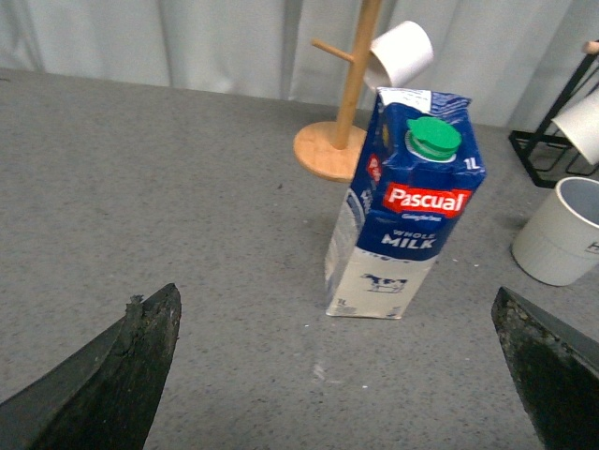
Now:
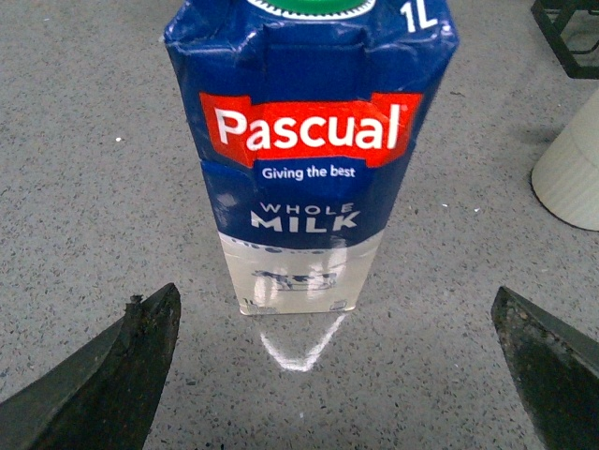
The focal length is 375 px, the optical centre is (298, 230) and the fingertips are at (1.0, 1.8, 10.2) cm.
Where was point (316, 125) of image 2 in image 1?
[428, 198]
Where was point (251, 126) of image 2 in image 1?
[404, 196]
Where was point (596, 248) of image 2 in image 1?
[555, 297]
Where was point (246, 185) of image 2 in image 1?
[392, 220]
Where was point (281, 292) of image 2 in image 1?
[369, 292]
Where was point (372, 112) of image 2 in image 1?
[451, 196]
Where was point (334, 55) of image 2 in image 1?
[441, 174]
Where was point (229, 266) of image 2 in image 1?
[347, 272]
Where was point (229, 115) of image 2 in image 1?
[398, 191]
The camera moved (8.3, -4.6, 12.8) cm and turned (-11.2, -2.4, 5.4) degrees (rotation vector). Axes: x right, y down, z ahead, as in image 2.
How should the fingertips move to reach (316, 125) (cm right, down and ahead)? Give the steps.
Match in image 1: (428, 198)
Lens distortion: small
Corrected for the turn = (428, 198) rotated by (11.2, 2.4, -5.4) degrees = (444, 107)
Disparity in x = 444 - 316 = 128 px
Pixels from centre = 444 - 298 = 146 px
Depth = (focal length * move right - pixels from centre * move ahead) / disparity = (375 * 8.3 - 146 * 12.8) / 128 = (3112.5 - 1868.8) / 128 = 1243.7 / 128 = 9.7 cm
Right of the camera = (x - centre x) * depth / focal length = (316 - 298) * 9.7 / 375 = 0.5 cm
Down from the camera = (y - centre y) * depth / focal length = (125 - 230) * 9.7 / 375 = -2.7 cm
From the fingertips = (right, down, depth) - fingertips = (0.5, -2.7, 9.7) - (1.0, 1.8, 10.2) = (-0.5, -4.5, -0.5) cm
Would the fingertips close on that exact spot? no
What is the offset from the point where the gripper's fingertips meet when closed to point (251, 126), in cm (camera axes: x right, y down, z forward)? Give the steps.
Match in image 1: (404, 196)
Lens distortion: small
Corrected for the turn = (404, 196) rotated by (11.2, 2.4, -5.4) degrees = (418, 108)
Disparity in x = 418 - 251 = 167 px
Pixels from centre = 418 - 298 = 120 px
Depth = (focal length * move right - pixels from centre * move ahead) / disparity = (375 * 8.3 - 120 * 12.8) / 167 = (3112.5 - 1536) / 167 = 1576.5 / 167 = 9.4 cm
Right of the camera = (x - centre x) * depth / focal length = (251 - 298) * 9.4 / 375 = -1.2 cm
Down from the camera = (y - centre y) * depth / focal length = (126 - 230) * 9.4 / 375 = -2.6 cm
From the fingertips = (right, down, depth) - fingertips = (-1.2, -2.6, 9.4) - (1.0, 1.8, 10.2) = (-2.2, -4.4, -0.8) cm
Would the fingertips close on that exact spot? no
